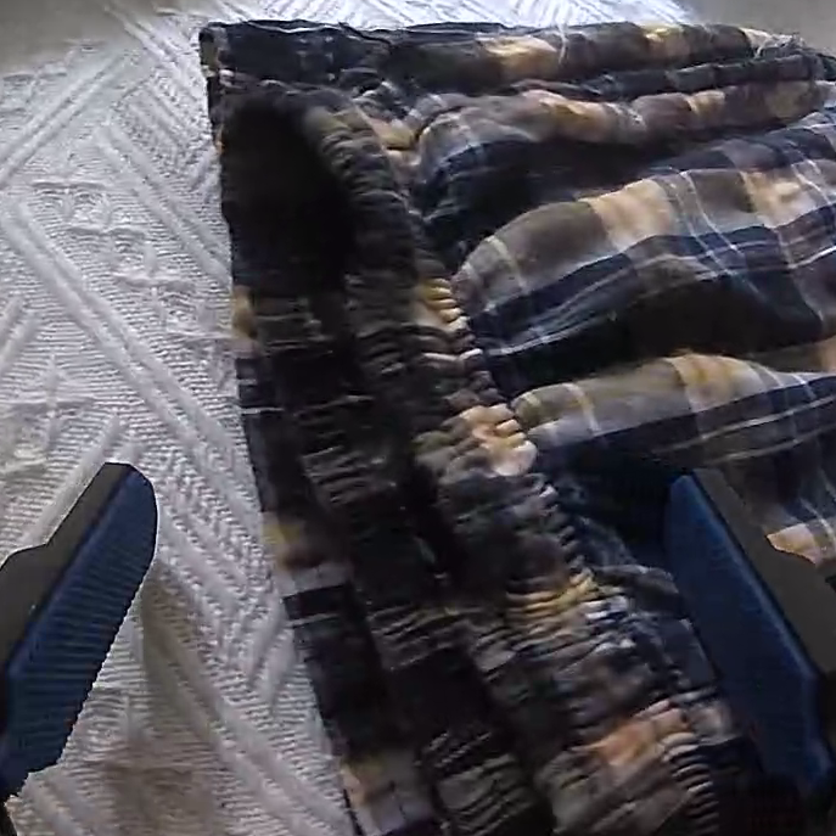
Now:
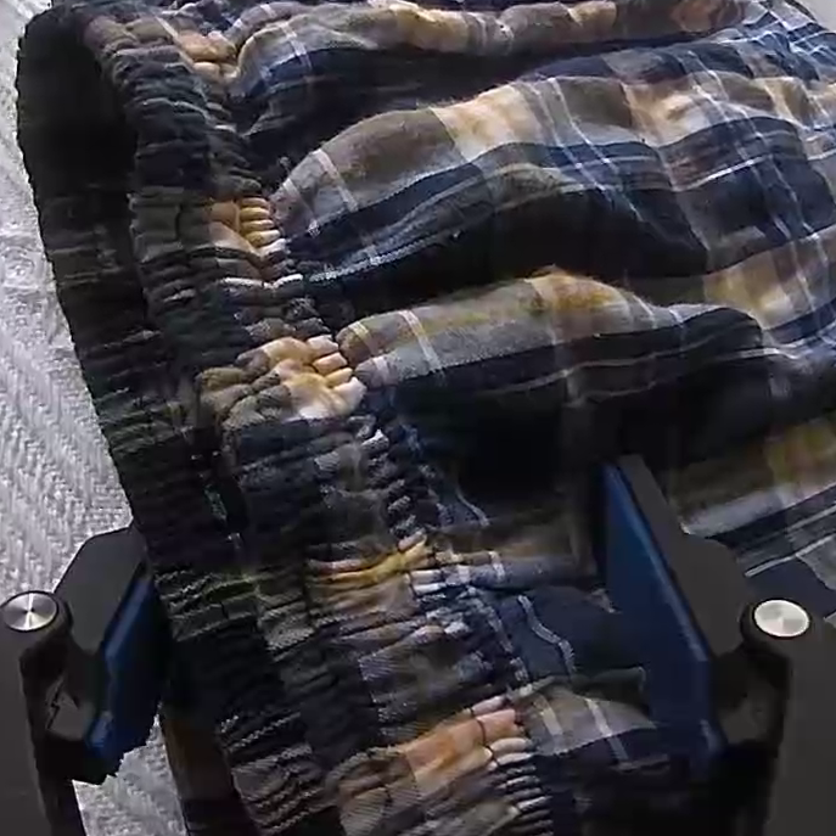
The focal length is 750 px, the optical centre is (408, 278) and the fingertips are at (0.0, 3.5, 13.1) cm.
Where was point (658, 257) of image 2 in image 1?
[777, 330]
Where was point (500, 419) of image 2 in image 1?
[648, 477]
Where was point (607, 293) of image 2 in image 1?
[736, 365]
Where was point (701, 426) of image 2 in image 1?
[811, 479]
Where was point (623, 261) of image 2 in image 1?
[746, 337]
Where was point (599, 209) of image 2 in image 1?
[727, 293]
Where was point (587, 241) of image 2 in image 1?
[715, 322]
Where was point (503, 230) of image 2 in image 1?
[647, 313]
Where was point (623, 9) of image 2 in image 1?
[730, 98]
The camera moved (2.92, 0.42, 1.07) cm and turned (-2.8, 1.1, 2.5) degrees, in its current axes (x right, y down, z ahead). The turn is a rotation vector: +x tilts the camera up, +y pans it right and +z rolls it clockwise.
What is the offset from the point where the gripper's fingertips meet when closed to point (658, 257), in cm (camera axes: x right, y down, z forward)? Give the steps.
Same point in image 1: (777, 330)
Lens distortion: too large to triangulate
Depth by eye ≈ 12.5 cm
Right of the camera ≈ 4.4 cm
Down from the camera ≈ -0.4 cm
From the fingertips = (right, down, depth) - fingertips = (4.4, -0.4, 12.5) - (0.0, 3.5, 13.1) = (4.4, -3.9, -0.6) cm
If I closed now, would that point be between the fingertips? no
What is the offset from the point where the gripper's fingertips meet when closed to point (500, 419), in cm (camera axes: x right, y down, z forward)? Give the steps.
Same point in image 1: (648, 477)
Lens distortion: too large to triangulate
Depth by eye ≈ 10.1 cm
Right of the camera = (x - centre x) · depth / focal length = (500 - 408) · 10.1 / 750 = 1.2 cm
Down from the camera = (y - centre y) · depth / focal length = (419 - 278) · 10.1 / 750 = 1.9 cm
From the fingertips = (right, down, depth) - fingertips = (1.2, 1.9, 10.1) - (0.0, 3.5, 13.1) = (1.2, -1.6, -3.0) cm
If I closed now, would that point be between the fingertips? no
